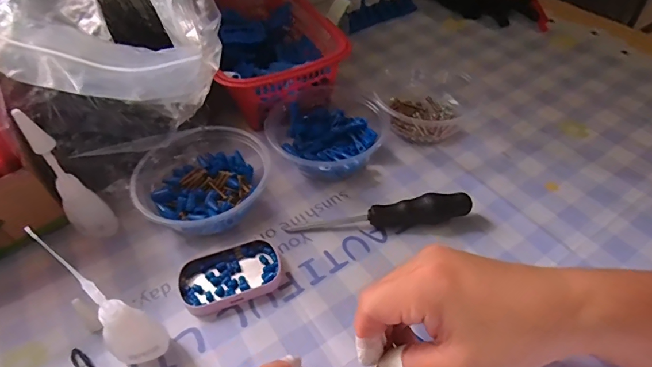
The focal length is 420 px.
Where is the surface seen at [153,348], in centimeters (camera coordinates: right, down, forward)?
(-11.9, 11.4, 28.7)

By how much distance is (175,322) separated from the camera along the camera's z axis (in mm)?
313

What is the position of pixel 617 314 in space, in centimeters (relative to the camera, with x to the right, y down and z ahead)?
(15.4, 6.9, 22.0)

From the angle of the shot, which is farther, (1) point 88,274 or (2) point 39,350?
(1) point 88,274

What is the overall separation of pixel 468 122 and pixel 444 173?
80mm

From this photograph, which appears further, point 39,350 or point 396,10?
point 396,10

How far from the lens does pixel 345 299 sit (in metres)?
0.32

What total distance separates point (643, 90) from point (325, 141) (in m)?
0.37

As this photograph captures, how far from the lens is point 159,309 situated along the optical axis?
0.32 meters

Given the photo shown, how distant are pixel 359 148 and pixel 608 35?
0.40 m

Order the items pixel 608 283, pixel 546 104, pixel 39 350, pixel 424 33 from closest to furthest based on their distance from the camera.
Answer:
pixel 608 283
pixel 39 350
pixel 546 104
pixel 424 33

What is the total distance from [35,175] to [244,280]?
189mm

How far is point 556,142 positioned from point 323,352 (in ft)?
1.03

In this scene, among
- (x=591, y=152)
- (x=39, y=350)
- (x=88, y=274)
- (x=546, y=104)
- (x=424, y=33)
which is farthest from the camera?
(x=424, y=33)

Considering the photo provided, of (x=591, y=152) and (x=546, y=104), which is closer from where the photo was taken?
(x=591, y=152)

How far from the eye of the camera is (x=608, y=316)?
21.9 cm

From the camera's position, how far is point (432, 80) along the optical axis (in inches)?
19.93

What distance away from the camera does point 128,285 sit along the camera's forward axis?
1.098 feet

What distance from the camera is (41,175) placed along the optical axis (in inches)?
13.40

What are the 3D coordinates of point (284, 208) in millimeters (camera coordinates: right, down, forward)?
(-38, 23, 384)

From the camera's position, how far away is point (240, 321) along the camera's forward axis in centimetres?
31.2

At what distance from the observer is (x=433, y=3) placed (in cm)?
64.3

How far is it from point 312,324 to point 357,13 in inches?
17.97
